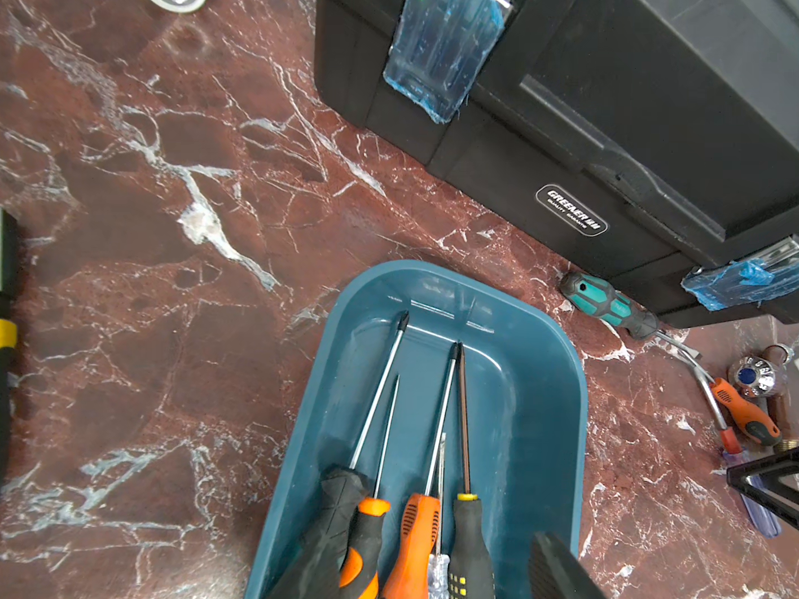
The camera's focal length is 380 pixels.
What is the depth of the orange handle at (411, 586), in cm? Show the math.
Real span ≈ 2.4 cm
Edges: (386, 582), (428, 589)
Apparent span = √((428 - 386)² + (589 - 582)²) = 43 px
Depth = focal length × real span / apparent span = 380 × 2.4 / 43 = 21.2 cm
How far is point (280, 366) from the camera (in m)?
0.23
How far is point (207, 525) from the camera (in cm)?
20.4
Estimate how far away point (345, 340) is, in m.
0.23
